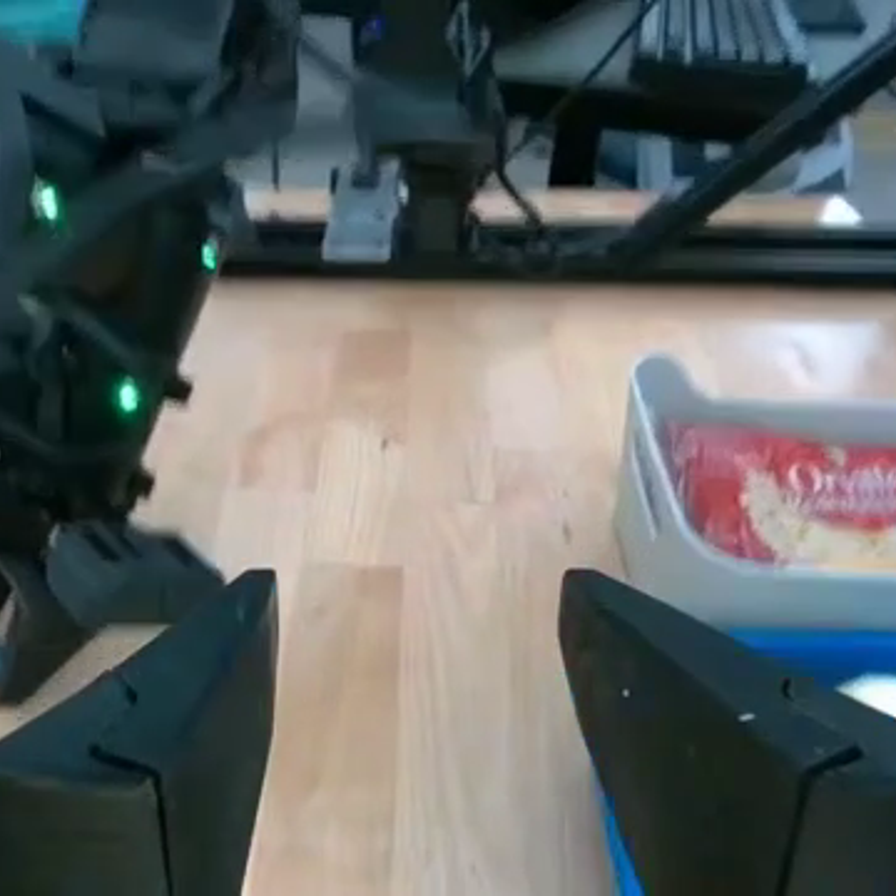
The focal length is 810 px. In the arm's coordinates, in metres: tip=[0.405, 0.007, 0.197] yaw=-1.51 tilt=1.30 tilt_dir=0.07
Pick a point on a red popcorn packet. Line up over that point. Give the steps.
Red popcorn packet: at (797, 501)
Where the gripper would land: below the image
Gap right in the image ≈ 0.182 m
Gap up in the image ≈ 0.193 m
Image right, in the arm's axes = (cos(yaw), sin(yaw)) = (cos(-1.51), sin(-1.51)) = (0.061, -0.998)
Image up, in the arm's axes = (-sin(yaw), cos(yaw)) = (0.998, 0.061)
Move = gap right * image right + gap up * image up = 0.182 * (0.061, -0.998) + 0.193 * (0.998, 0.061) = (0.204, -0.170) m
New position = tip + move = (0.405, 0.007) + (0.204, -0.170) = (0.609, -0.163) m
Length of the move = sqrt(0.204^2 + (-0.170)^2) = 0.266 m
Lined up already (within 0.02 m)? 0.266 >= 0.02, so no
